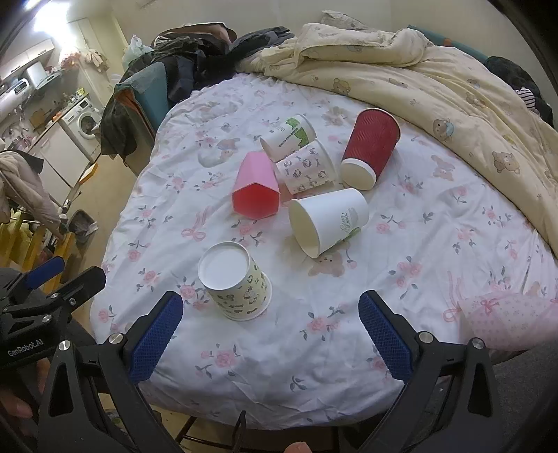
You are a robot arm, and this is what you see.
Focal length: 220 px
(1) Relative to the patterned cup seen at x=376, y=132, does the cartoon cup seen at x=229, y=274 belong to the foreground or the background of the shot?
A: the foreground B: the background
Solution: A
(2) After the wrist spins the camera 180 degrees about its viewing axis, where does the patterned cup seen at x=376, y=132 appear, left or right?
A: left B: right
Solution: A
(3) If the camera swivels sideways, in which direction, left or right, is the patterned cup seen at x=376, y=132 lost before it is ever centred?
A: right B: left
Solution: B
(4) Does nudging the cartoon cup seen at x=229, y=274 toward the left edge of the picture mean closing in on the plain cup seen at x=324, y=219 sideways?
A: no B: yes
Solution: A
(5) If the robot collected items in top-down order as shown in the photo, which of the patterned cup seen at x=376, y=132 or the cartoon cup seen at x=229, y=274 would be collected earlier?
A: the cartoon cup B: the patterned cup
Solution: B
